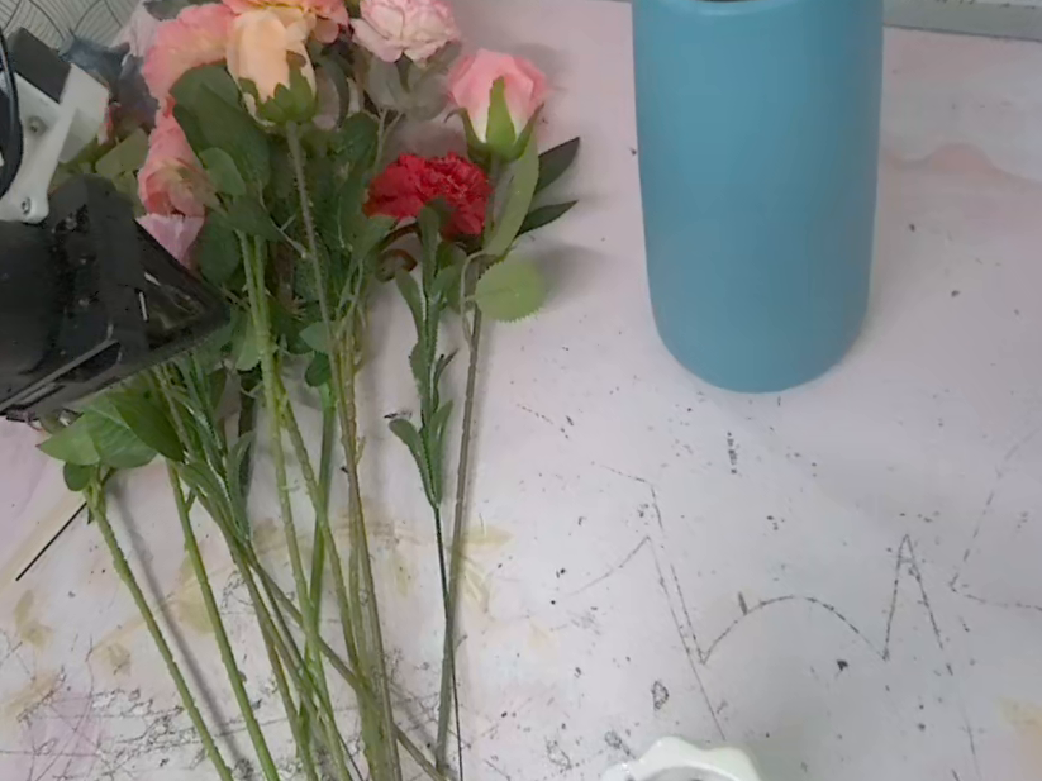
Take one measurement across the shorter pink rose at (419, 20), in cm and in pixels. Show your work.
Physical span ≈ 5.6 cm
Edge pixels: (357, 20), (453, 20)
Apparent span = 453 - 357 = 96 px
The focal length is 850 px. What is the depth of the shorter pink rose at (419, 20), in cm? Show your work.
Depth = focal length · physical span / apparent span = 850 · 5.6 / 96 = 49.6 cm
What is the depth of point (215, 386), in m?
0.47
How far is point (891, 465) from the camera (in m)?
0.38
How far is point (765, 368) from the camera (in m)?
0.39
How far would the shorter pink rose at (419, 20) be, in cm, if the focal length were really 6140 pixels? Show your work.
Depth = focal length · physical span / apparent span = 6140 · 5.6 / 96 = 358.2 cm
